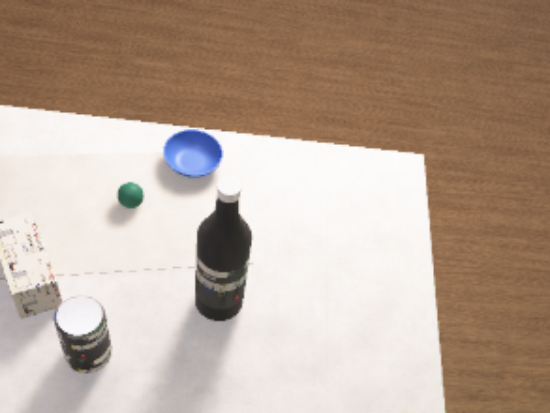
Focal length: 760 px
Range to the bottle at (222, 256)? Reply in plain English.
Looks like 1.04 metres.
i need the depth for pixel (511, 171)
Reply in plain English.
Looks like 2.64 metres.
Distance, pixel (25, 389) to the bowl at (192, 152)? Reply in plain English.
approx 0.50 metres
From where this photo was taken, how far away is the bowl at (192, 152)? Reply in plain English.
Its depth is about 1.38 metres.
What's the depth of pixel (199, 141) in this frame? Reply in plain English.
I'd say 1.38 metres.
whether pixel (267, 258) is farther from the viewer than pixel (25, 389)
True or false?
true
